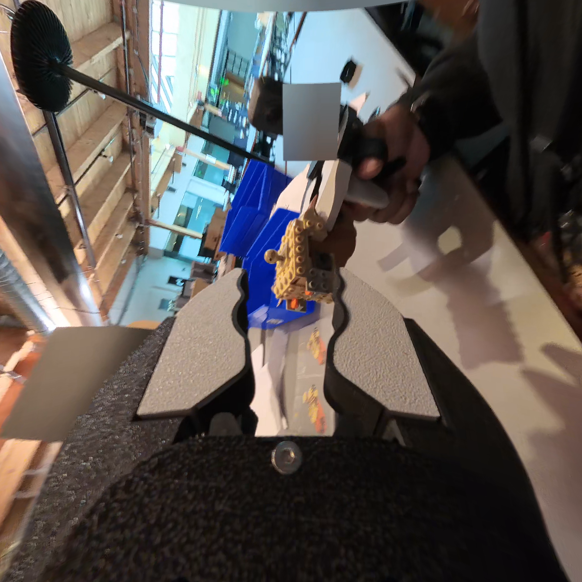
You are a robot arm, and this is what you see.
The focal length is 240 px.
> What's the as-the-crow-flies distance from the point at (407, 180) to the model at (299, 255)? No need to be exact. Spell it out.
eighteen centimetres
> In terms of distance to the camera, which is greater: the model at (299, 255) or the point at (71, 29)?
the point at (71, 29)
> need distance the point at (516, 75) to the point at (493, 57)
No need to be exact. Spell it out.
three centimetres
